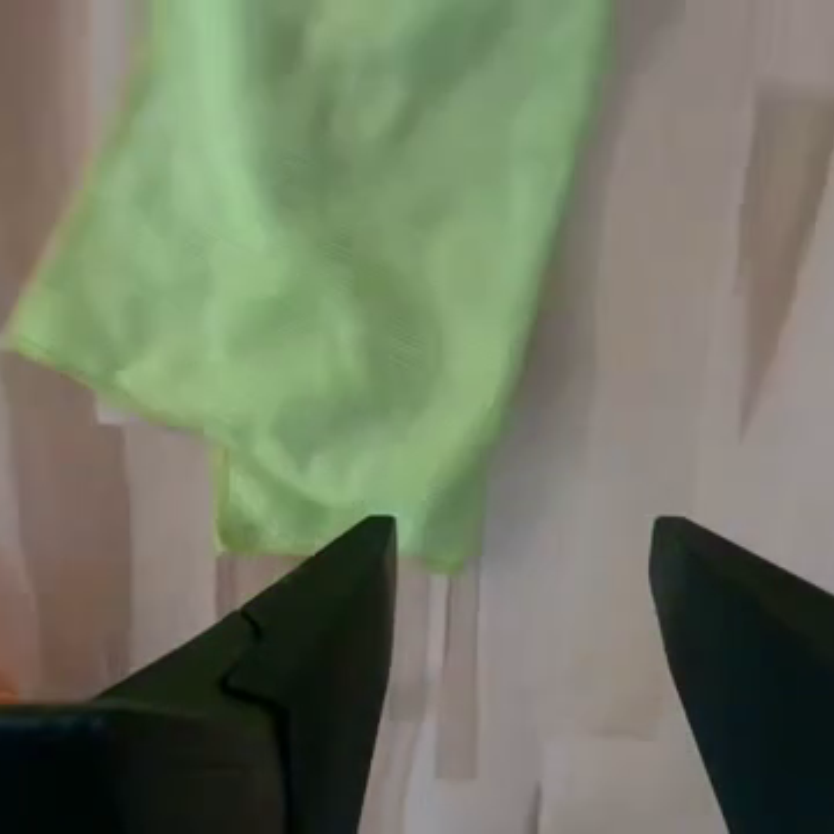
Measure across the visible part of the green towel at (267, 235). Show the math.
True size ≈ 16.4 cm
Edges: (84, 188), (537, 305)
Size in the image = sqrt((537 - 84)^2 + (305 - 188)^2) = 468 px
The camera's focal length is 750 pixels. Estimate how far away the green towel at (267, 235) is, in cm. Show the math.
Distance from the camera = focal length * true size / size in the image = 750 * 16.4 / 468 = 26.3 cm
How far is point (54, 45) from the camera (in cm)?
25.1
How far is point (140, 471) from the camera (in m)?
0.280
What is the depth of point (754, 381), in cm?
27.5
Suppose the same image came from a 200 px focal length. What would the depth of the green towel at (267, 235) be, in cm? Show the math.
Distance from the camera = focal length * true size / size in the image = 200 * 16.4 / 468 = 7.0 cm
